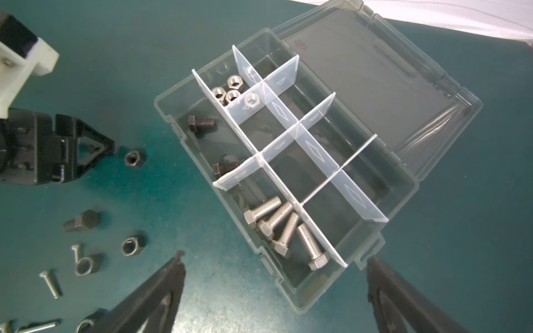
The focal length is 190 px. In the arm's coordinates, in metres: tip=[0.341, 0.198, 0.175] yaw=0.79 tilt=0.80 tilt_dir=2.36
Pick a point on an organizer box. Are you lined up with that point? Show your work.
Organizer box: pixel (314, 150)
Spot straight below the gripper: (271, 246)
Error right in the picture ≈ 0.058 m
Error up in the picture ≈ 0.112 m
Picture right, in the arm's axes = (cos(yaw), sin(yaw)) = (cos(0.79), sin(0.79)) = (0.704, 0.710)
Picture up, in the arm's axes = (-sin(yaw), cos(yaw)) = (-0.710, 0.704)
Move = error right · picture right + error up · picture up = 0.058 · (0.704, 0.710) + 0.112 · (-0.710, 0.704) = (-0.039, 0.120) m
New position = tip + move = (0.341, 0.198) + (-0.039, 0.120) = (0.302, 0.318) m
Distance to move = √((-0.039)² + 0.120²) = 0.126 m
Lined up (within 0.02 m)? 0.126 ≥ 0.02, so no
